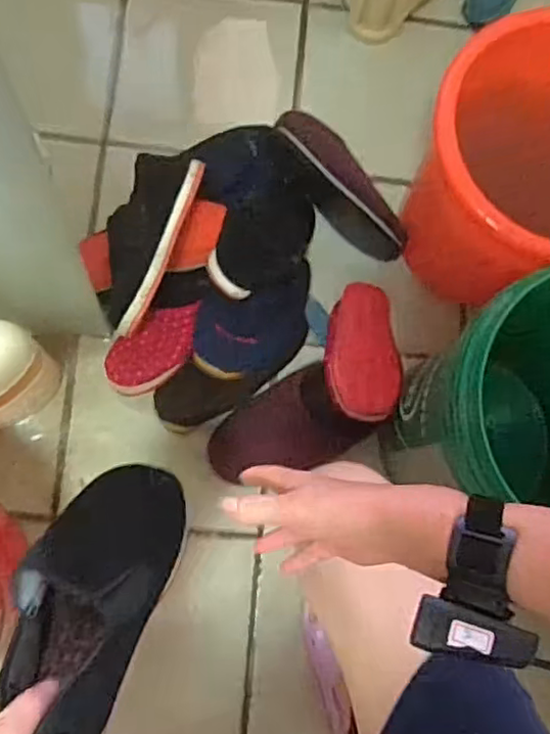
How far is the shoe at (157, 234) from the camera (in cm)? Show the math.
Edges: (187, 155), (114, 336)
Actual span across the view ≈ 25.7 cm
Apparent span = sqrt((187 - 114)^2 + (336 - 155)^2) = 195 px
Focal length ≈ 650 px
Depth = focal length * actual span / apparent span = 650 * 25.7 / 195 = 85.7 cm
